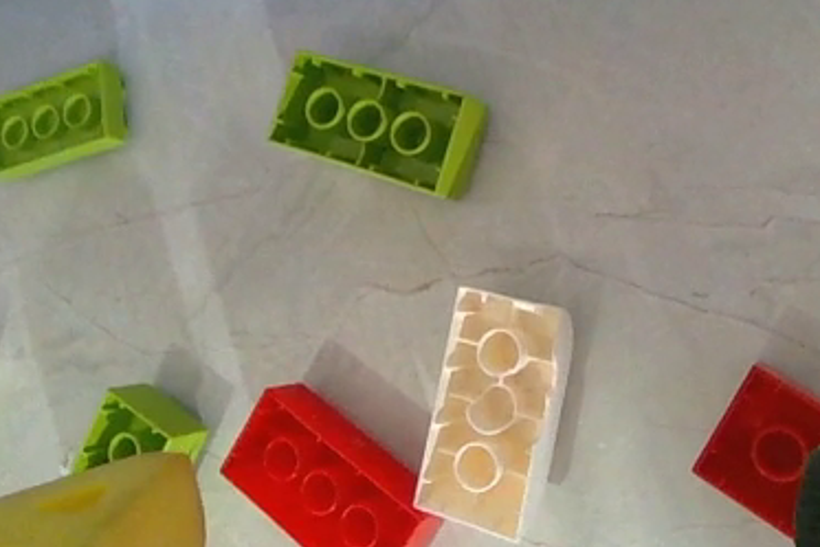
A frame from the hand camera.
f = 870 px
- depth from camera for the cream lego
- approx. 24.1 cm
